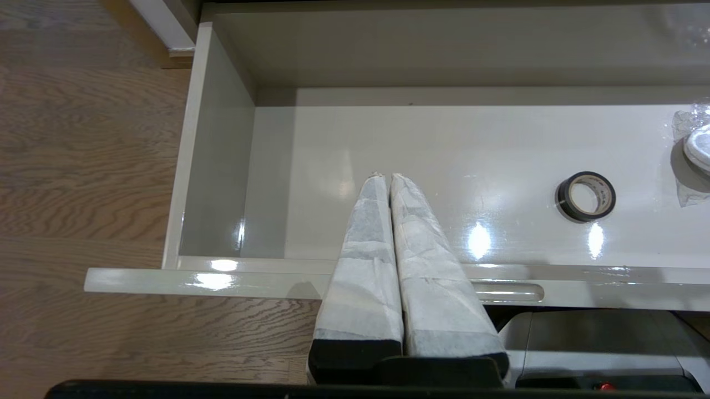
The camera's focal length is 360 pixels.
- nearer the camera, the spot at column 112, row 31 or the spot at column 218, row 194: the spot at column 218, row 194
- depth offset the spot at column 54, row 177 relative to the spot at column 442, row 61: 52.8 centimetres
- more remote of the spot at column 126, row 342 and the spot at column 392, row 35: the spot at column 126, row 342
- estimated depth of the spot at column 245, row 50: 47.1 centimetres
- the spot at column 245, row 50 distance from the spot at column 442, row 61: 26.1 centimetres
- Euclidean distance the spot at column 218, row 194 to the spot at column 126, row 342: 68.4 centimetres
